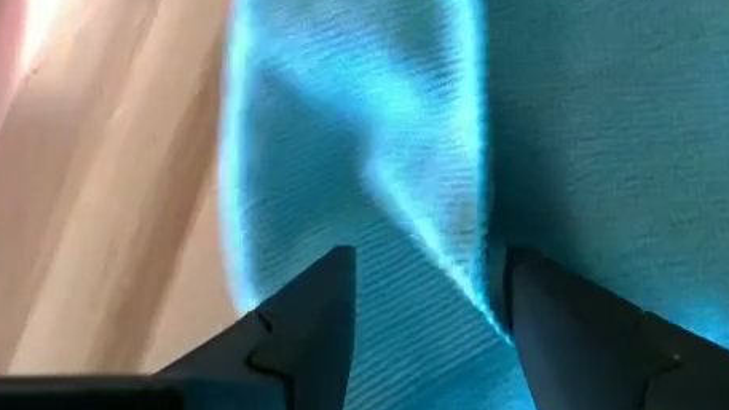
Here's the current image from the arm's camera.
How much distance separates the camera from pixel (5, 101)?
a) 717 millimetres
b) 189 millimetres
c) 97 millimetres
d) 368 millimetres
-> b
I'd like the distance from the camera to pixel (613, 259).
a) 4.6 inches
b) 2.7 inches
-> a
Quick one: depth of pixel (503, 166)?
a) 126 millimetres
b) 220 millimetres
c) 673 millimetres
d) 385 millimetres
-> a
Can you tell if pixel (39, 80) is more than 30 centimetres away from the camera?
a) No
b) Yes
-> a
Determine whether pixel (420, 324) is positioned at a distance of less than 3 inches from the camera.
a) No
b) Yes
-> a
